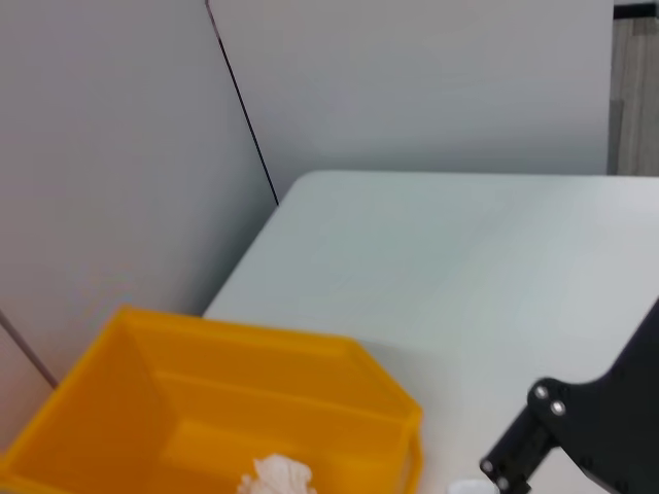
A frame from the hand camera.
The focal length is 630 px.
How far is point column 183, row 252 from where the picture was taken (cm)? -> 63.4 centimetres
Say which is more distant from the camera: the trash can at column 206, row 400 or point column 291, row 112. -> point column 291, row 112
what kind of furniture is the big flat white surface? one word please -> table
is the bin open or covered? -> it's open at the top with no lid on it.
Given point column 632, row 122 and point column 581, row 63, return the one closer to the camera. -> point column 581, row 63
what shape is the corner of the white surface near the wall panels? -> rounded
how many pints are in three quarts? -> there are six pints in three quarts.
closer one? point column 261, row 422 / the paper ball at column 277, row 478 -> the paper ball at column 277, row 478
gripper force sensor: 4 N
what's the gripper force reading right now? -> the gripper force sensor reads 4 newtons.
